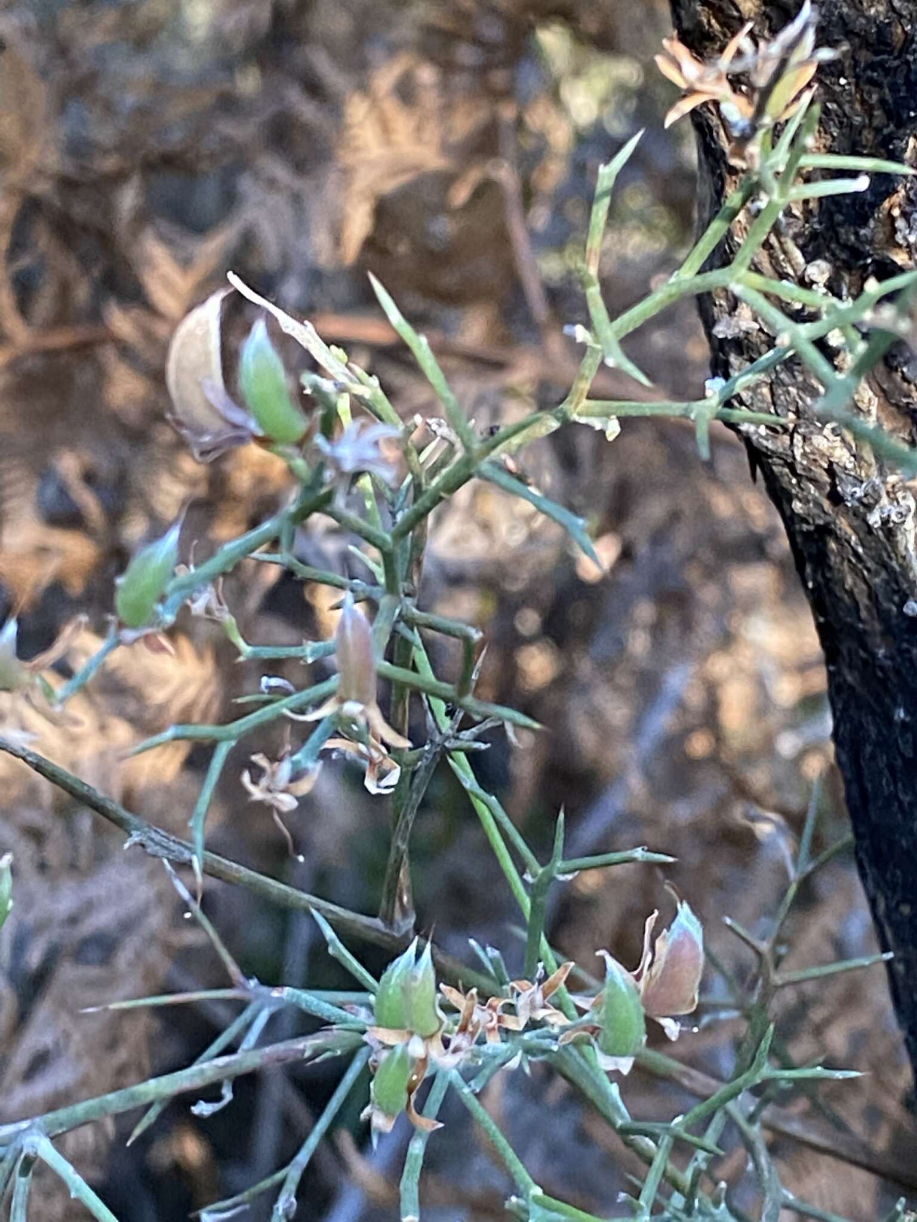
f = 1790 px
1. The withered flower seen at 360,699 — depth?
11.8 cm
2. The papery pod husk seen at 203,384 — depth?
11.6 cm
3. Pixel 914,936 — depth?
17.6 cm
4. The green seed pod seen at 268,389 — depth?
11.3 cm
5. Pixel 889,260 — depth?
15.5 cm
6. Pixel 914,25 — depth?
15.1 cm
